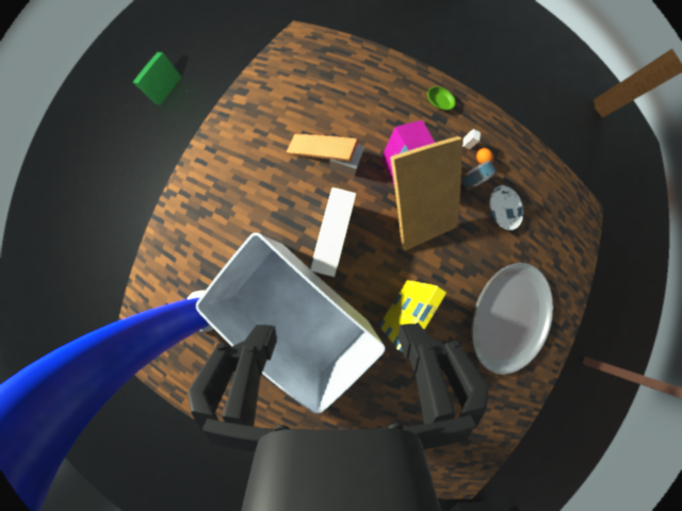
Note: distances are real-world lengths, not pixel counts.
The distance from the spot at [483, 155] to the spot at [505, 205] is 13.8 centimeters.
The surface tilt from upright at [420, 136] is 90°.
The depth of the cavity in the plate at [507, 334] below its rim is 2.6 centimeters.
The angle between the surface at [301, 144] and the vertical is 67°.
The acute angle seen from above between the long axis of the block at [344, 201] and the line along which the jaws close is 75°.
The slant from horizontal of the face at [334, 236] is 0°.
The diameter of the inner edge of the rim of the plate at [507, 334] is 27.2 centimeters.
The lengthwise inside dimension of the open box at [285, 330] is 24.9 centimeters.
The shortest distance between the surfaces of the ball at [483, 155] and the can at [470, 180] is 1.4 centimeters.
